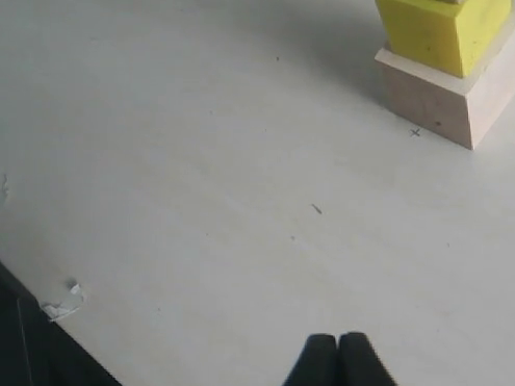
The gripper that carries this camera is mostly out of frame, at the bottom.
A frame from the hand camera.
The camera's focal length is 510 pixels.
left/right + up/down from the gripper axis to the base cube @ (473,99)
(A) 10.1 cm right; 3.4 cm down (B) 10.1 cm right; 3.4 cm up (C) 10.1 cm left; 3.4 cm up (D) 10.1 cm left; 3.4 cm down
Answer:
B
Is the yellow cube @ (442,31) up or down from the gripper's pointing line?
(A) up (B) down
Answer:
A
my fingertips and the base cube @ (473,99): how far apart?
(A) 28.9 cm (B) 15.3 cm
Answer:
A
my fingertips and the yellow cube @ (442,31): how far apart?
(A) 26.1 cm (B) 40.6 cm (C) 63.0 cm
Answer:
A
